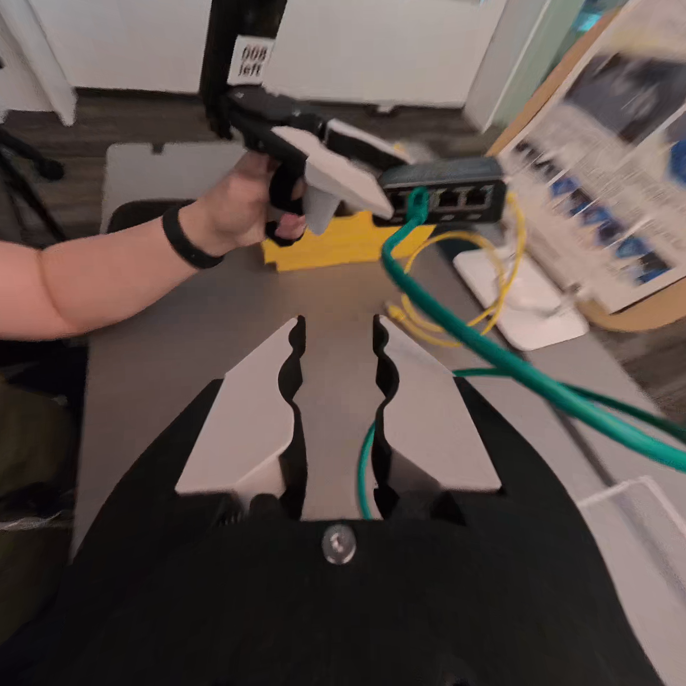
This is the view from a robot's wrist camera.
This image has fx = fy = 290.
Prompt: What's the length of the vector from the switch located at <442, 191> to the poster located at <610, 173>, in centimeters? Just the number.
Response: 31.1

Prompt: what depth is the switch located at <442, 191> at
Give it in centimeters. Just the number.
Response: 18.0

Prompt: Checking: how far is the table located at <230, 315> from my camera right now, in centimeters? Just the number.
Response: 42.3

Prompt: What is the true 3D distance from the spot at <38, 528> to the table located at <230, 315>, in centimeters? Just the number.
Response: 29.9

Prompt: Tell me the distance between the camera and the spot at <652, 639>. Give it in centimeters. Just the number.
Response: 29.2

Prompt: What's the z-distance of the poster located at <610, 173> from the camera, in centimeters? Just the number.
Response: 33.5

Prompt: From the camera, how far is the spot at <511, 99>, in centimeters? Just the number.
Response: 282.7

